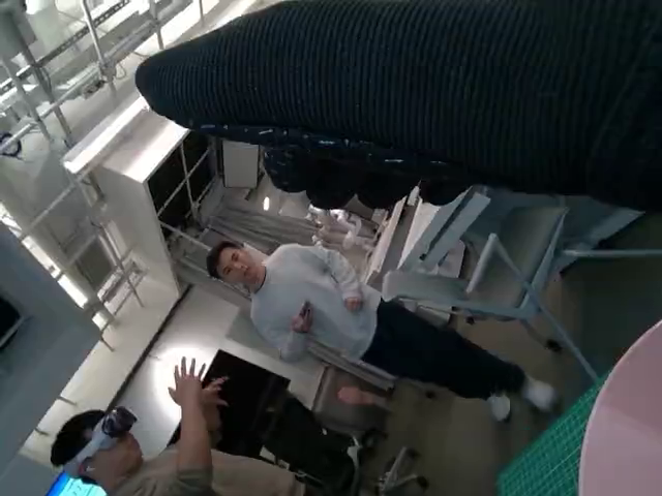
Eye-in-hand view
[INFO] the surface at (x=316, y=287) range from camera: 70.2 inches
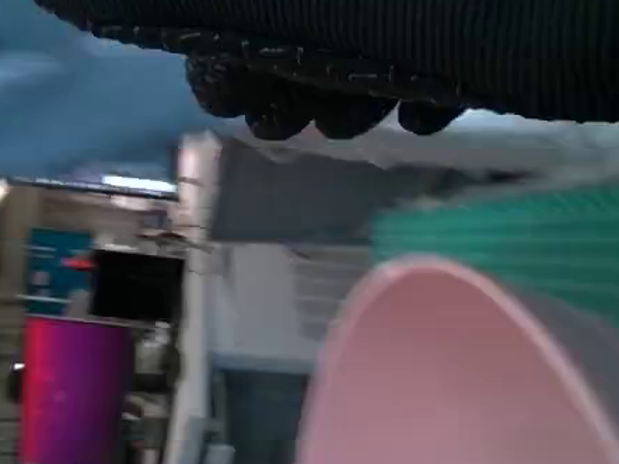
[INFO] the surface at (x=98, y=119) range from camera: 15.9 inches
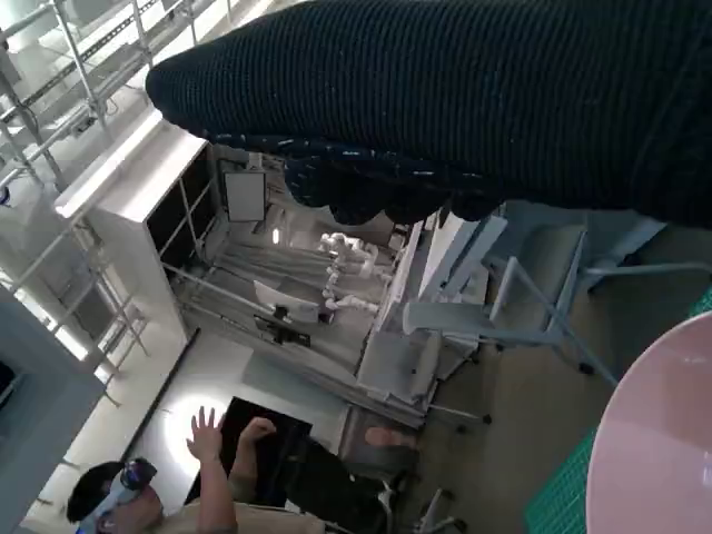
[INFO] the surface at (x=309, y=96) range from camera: 3.5 inches
